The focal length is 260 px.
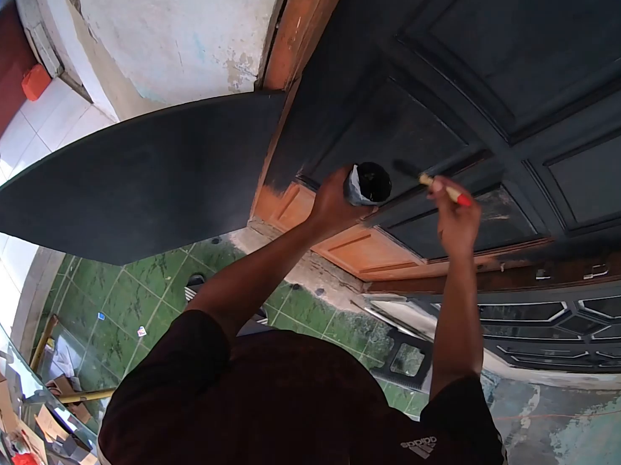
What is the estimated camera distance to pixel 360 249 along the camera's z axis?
1.190 meters

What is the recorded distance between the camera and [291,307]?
145.1cm

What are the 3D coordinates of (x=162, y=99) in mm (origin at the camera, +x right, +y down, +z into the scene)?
(-443, -396, 605)

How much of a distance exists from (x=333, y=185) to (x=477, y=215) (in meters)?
0.271

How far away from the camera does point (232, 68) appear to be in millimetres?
402

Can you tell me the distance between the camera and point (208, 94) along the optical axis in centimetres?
49.8

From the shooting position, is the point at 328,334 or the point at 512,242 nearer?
the point at 512,242

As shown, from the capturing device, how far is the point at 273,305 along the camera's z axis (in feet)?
4.582

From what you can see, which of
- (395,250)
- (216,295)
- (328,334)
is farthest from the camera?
(328,334)

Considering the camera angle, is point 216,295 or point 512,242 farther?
point 512,242

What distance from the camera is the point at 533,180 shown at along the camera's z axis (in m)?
0.372

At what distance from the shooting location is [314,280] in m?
1.495

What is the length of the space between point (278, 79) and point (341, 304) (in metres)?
1.348

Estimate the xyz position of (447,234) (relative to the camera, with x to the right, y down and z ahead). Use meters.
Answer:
(0.214, 0.002, 0.367)

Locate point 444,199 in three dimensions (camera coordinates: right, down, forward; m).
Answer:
(0.211, -0.054, 0.369)

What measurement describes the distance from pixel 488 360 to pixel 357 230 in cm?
206.4

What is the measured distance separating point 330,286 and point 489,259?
0.983m

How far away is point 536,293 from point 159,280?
1.763 metres

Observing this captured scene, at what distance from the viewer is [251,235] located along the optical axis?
1.434 metres

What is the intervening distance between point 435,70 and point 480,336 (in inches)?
18.38

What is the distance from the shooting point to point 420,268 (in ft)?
3.272

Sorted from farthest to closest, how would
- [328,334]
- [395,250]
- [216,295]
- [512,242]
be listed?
[328,334] → [395,250] → [512,242] → [216,295]

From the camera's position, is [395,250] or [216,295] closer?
[216,295]
